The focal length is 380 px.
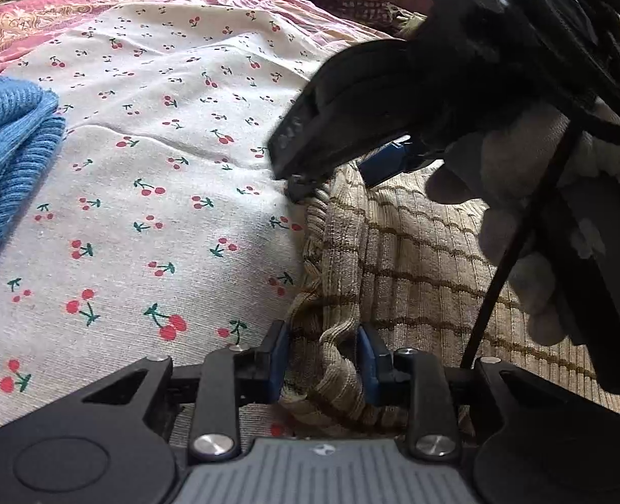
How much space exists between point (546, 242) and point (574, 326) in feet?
0.094

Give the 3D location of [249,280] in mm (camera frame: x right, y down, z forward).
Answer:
(-28, 13, 173)

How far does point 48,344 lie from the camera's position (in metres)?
0.117

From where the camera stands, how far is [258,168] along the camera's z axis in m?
0.240

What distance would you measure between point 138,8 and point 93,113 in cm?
28.6

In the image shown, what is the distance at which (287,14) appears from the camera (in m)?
0.687

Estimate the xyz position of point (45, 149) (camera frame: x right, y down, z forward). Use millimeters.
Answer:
(-142, -54, 161)

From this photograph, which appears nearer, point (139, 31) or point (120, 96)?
point (120, 96)

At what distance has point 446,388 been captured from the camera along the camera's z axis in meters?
0.079

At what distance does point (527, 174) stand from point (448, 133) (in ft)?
0.100

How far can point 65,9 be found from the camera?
35.2 cm

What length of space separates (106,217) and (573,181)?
19.0 centimetres

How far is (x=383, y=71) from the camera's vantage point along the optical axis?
10.1cm

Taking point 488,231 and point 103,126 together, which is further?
point 103,126

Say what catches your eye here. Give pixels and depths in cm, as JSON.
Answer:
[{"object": "beige striped sweater", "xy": [422, 268], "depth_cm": 18.7}]

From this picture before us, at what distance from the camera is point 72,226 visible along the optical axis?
156mm

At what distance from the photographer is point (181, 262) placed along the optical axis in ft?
0.541

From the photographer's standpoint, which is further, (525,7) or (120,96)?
(120,96)
